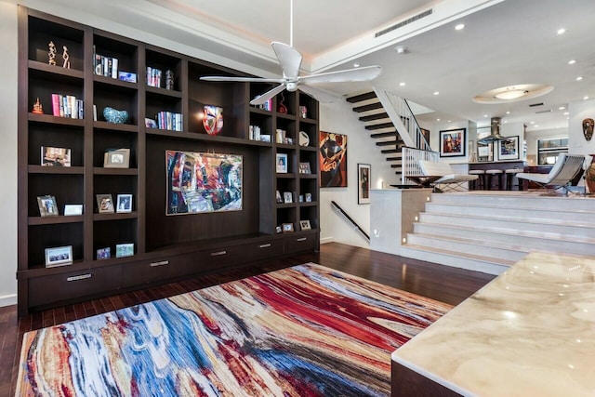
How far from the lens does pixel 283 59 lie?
2.53 m

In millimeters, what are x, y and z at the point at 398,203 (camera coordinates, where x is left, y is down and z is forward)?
(-1840, 85, 5352)

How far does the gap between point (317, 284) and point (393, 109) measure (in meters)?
4.88

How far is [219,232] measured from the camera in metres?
4.66

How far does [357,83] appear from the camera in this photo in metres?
5.83

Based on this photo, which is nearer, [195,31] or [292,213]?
[195,31]

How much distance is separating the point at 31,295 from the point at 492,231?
6.13 meters

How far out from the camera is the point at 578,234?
13.3 feet

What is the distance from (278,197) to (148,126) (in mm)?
2292

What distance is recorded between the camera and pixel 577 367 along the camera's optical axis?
0.60m

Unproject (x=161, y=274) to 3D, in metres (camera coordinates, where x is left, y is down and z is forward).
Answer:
(1.74, 0.97, 3.74)

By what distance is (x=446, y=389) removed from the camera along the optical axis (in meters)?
0.57

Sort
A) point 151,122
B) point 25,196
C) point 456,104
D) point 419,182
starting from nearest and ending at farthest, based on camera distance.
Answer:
point 25,196 < point 151,122 < point 419,182 < point 456,104

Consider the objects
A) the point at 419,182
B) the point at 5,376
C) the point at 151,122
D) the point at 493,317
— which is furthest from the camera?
the point at 419,182

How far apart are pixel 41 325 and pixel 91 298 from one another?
58 centimetres

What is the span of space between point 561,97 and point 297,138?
7485 mm

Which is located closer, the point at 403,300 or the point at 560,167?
the point at 403,300

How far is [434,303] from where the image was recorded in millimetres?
3100

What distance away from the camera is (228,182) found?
4711 mm

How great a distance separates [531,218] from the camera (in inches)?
181

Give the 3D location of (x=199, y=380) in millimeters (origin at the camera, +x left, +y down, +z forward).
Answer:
(644, 1196, 1926)

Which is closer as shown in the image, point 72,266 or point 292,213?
point 72,266

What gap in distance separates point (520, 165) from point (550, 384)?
11368 millimetres
